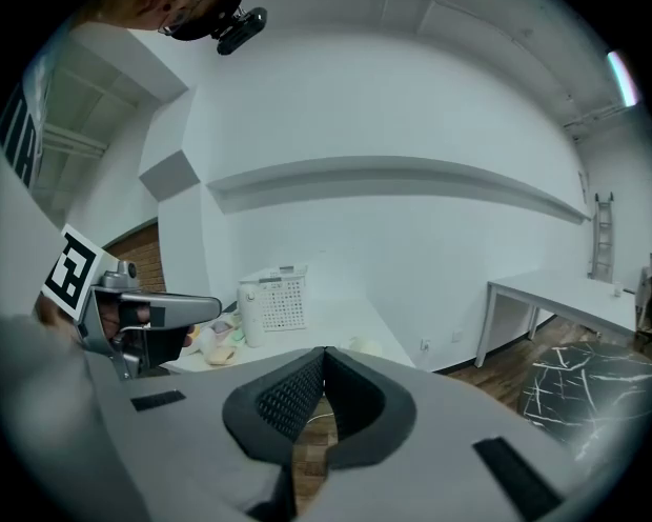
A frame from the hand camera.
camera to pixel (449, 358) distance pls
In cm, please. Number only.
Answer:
87.3
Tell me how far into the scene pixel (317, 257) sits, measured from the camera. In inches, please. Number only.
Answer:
33.4
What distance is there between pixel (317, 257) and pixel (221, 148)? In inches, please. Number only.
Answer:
31.4
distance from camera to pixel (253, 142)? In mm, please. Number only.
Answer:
653
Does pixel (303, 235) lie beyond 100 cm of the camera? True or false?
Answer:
false
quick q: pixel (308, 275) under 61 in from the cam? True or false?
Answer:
true
